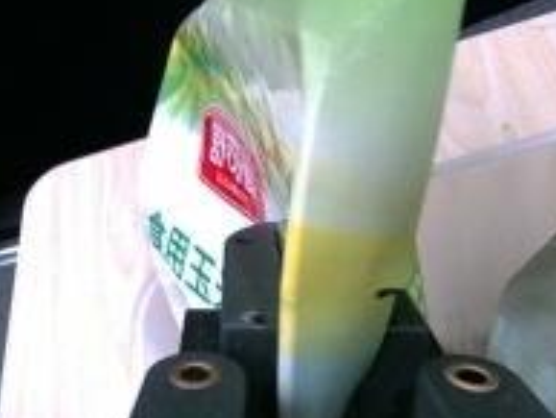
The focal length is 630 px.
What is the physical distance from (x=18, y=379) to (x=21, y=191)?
0.849m

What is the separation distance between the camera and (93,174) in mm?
348

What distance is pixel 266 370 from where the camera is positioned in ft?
0.258

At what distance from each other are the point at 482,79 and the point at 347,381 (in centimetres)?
27.2

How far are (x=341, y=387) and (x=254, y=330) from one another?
1.3cm

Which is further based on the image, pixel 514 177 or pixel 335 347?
pixel 514 177

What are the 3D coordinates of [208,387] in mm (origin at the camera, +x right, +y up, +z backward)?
(-8, -20, -68)

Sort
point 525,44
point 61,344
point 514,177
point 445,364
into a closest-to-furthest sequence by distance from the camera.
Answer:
point 445,364 < point 514,177 < point 61,344 < point 525,44

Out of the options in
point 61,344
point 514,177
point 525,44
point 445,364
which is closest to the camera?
point 445,364

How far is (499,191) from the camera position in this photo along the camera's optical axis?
18.7 centimetres

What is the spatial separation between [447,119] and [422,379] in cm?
25.5

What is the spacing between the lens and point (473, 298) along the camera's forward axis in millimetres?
218

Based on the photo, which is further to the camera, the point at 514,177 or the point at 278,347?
the point at 514,177

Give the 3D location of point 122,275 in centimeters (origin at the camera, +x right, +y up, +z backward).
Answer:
(-7.6, -3.2, -30.2)

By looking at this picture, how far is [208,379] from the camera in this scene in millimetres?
70

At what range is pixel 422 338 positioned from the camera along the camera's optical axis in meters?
0.079

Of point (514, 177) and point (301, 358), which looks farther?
point (514, 177)

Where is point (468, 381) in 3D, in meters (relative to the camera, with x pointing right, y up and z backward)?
(0.022, -0.020, -0.074)

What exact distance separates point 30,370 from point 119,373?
4.7 centimetres

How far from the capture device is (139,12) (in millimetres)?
822

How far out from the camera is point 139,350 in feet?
0.902

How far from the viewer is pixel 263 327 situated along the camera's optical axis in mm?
79

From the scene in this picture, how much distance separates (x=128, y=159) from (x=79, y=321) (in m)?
0.099
